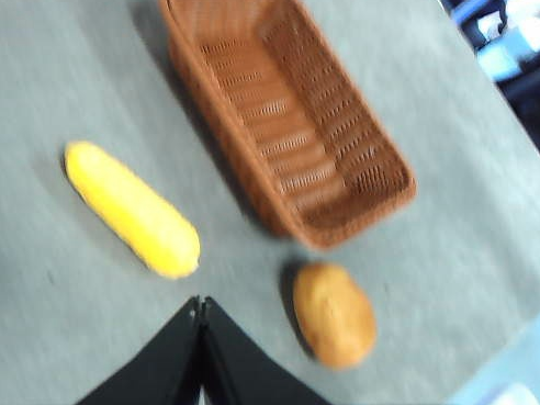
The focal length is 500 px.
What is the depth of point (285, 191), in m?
0.512
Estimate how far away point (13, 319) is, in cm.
34.0
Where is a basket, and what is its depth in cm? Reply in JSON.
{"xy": [317, 166], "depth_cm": 55.3}
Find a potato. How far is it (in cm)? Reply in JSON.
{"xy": [335, 314], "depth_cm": 41.1}
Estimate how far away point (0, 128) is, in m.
0.395
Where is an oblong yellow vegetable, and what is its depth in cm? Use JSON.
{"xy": [139, 215], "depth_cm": 37.7}
